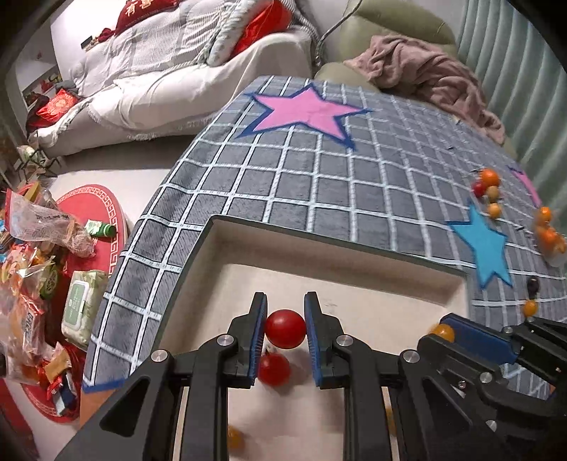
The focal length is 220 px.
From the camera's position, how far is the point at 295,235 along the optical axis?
0.148m

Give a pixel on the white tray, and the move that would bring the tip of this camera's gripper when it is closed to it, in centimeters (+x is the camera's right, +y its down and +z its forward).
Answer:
(319, 245), offset (2.3, -3.3, 1.8)

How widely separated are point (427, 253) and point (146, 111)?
120.5cm

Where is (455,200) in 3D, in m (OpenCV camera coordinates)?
(0.216, -0.054, 0.214)

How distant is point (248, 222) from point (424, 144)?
1.022 feet

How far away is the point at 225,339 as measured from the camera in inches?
3.09

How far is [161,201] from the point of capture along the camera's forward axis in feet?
0.630

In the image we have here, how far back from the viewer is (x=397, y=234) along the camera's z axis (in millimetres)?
186

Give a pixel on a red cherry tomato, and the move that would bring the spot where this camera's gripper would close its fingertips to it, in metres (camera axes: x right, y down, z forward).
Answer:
(285, 328), offset (0.000, 0.009, -0.024)

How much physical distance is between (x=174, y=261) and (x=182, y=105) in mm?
921

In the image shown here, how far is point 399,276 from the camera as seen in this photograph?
15.0 centimetres

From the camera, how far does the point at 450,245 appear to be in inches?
7.11

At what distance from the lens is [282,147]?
24.6cm

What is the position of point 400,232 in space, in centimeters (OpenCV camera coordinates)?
(10.8, -1.0, 18.7)

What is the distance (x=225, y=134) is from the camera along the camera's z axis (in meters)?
0.261

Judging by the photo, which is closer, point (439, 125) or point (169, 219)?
point (169, 219)

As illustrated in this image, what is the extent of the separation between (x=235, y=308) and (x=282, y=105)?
0.321 metres

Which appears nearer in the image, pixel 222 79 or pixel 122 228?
pixel 122 228

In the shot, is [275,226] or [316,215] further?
[316,215]
